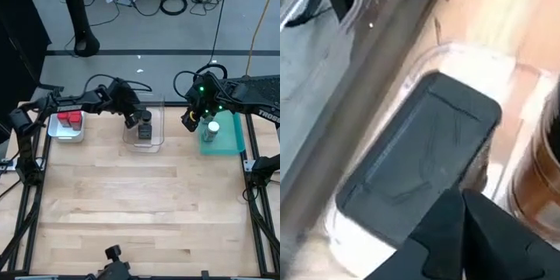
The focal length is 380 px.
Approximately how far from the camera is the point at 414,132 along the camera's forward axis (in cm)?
12.2

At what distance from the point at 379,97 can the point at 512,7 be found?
105 millimetres

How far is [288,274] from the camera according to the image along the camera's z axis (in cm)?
18.7

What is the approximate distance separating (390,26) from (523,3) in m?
0.09

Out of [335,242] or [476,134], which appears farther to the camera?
[335,242]

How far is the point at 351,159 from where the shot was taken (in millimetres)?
203

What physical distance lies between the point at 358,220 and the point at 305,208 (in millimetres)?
80

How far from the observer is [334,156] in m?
0.19

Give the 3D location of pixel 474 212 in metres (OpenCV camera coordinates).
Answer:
(0.013, 0.017, 0.087)

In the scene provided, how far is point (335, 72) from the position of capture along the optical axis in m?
0.19

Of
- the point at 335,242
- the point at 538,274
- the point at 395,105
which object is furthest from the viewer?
the point at 395,105

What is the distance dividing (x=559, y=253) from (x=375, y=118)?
6.16 inches

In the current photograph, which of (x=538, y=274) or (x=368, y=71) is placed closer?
(x=538, y=274)

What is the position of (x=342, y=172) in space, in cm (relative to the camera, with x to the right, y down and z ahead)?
(-4.1, 1.7, 20.0)

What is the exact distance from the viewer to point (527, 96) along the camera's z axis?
215mm

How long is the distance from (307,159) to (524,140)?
4.49 inches

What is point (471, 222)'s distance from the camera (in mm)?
85

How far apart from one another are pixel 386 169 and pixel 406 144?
0.41 inches

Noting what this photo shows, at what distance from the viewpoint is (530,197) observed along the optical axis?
5.29 inches

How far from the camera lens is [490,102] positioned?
0.12 m

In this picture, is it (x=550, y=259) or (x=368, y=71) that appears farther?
(x=368, y=71)

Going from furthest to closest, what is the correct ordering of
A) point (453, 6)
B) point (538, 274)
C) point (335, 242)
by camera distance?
point (453, 6) → point (335, 242) → point (538, 274)

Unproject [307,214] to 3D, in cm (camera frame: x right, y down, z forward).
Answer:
(-5.6, 3.7, 18.8)
